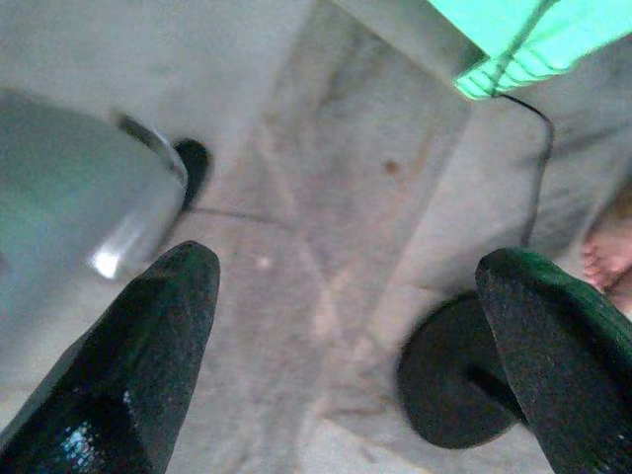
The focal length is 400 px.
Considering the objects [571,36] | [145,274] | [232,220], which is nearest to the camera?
[145,274]

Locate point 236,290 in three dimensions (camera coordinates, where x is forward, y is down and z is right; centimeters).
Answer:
(63.2, 9.1, -12.6)

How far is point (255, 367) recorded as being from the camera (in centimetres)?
65.8

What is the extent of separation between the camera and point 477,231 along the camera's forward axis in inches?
27.84

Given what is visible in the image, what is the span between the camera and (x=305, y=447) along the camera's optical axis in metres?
0.701

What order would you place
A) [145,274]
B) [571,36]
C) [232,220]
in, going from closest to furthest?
1. [145,274]
2. [571,36]
3. [232,220]

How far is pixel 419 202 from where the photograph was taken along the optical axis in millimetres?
676

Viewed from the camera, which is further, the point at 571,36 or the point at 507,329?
the point at 571,36

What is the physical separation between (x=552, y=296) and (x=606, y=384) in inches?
0.66

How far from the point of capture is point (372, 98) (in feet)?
2.072

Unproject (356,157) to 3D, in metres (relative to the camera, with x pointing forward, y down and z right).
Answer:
(0.641, -0.120, 0.064)

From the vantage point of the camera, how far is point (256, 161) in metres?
0.609

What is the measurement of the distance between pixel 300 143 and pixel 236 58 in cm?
15.3

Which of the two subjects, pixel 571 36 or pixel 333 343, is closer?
pixel 571 36

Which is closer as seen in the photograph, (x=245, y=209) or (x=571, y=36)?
(x=571, y=36)

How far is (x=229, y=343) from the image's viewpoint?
64.2cm

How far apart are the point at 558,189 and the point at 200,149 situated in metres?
0.633

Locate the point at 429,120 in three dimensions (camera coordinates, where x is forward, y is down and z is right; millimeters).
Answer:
(656, -183, 184)

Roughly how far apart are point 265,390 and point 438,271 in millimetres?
360

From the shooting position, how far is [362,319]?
0.686 m

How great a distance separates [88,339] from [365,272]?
62.6cm

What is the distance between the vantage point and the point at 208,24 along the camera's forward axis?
56.8cm
